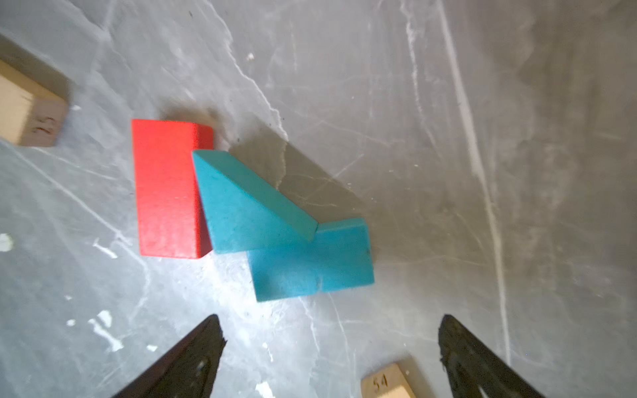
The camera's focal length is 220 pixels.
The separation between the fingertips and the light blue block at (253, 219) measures 51 mm.
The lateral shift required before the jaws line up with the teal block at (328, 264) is 3 mm to the right.
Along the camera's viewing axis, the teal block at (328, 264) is 107 mm out.
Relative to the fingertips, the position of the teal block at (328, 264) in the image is higher.
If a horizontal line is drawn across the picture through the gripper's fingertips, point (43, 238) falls above it.
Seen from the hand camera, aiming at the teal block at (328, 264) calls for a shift up.
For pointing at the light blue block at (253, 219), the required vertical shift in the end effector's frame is up.
